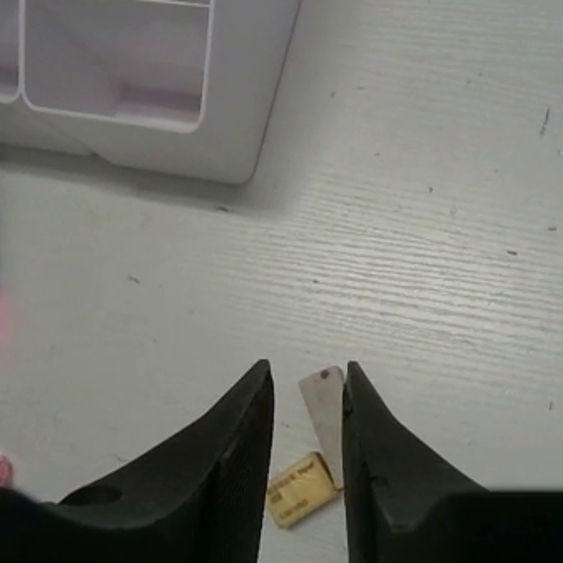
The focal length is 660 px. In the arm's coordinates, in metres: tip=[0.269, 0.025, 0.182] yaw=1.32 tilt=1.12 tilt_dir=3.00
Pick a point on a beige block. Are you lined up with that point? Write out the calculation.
Beige block: pixel (309, 485)
Where the gripper would land, going straight down: (395, 414)
Gap right in the picture ≈ -0.038 m
Gap up in the picture ≈ -0.033 m
Picture right, in the arm's axes = (cos(yaw), sin(yaw)) = (cos(1.32), sin(1.32)) = (0.248, 0.969)
Picture up, in the arm's axes = (-sin(yaw), cos(yaw)) = (-0.969, 0.248)
Move = gap right × picture right + gap up × picture up = -0.038 × (0.248, 0.969) + (-0.033) × (-0.969, 0.248) = (0.023, -0.045) m
Target = tip + move = (0.269, 0.025) + (0.023, -0.045) = (0.292, -0.020) m
Distance to move = √(0.023² + (-0.045)²) = 0.051 m
Lined up (within 0.02 m)? 0.051 ≥ 0.02, so no
